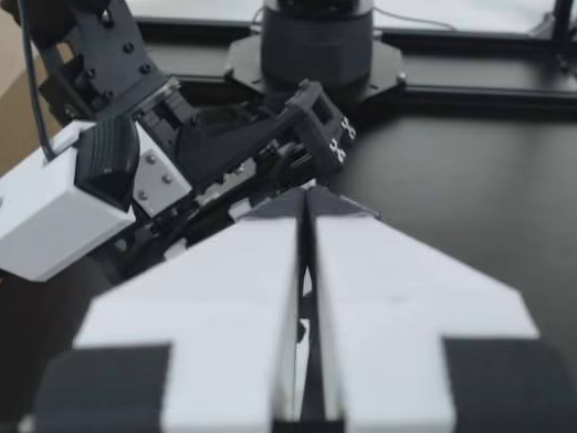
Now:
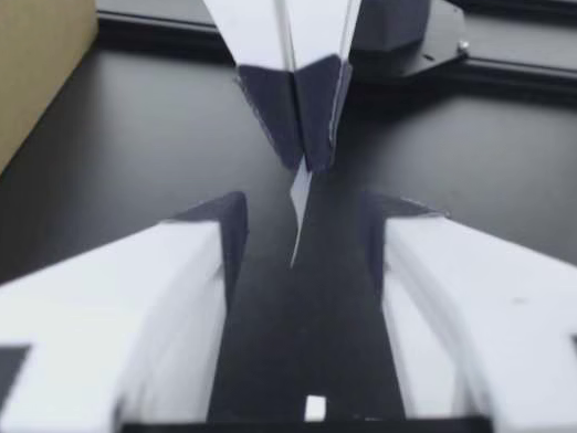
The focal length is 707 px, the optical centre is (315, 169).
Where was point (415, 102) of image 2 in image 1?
[368, 122]
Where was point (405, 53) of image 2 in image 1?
[356, 85]
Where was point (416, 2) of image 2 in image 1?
[360, 45]
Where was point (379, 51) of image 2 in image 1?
[336, 85]
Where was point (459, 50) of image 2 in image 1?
[398, 79]
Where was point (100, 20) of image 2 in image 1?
hidden
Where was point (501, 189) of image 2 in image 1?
[438, 178]
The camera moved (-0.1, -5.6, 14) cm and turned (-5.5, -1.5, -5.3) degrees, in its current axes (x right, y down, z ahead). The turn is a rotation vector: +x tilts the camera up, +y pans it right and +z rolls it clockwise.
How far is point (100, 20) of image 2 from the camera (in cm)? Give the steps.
In image 1: hidden, so can't triangulate
Estimated depth ≈ 60.5 cm
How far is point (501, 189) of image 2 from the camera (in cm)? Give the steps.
In image 1: (438, 178)
Lens distortion: small
With the camera's turn undone = (438, 178) rotated by (5.5, 1.5, 5.3) degrees = (459, 122)
Parallax in y = 122 − 189 = -67 px
Pixels from centre = 122 − 169 = -47 px
Depth = (focal length × move down − pixels from centre × move ahead) ÷ parallax = (707 × (-5.6) − (-47) × 14) ÷ (-67) = (-3959.2 − (-658)) ÷ (-67) = -3301.2 ÷ (-67) = 49.3 cm
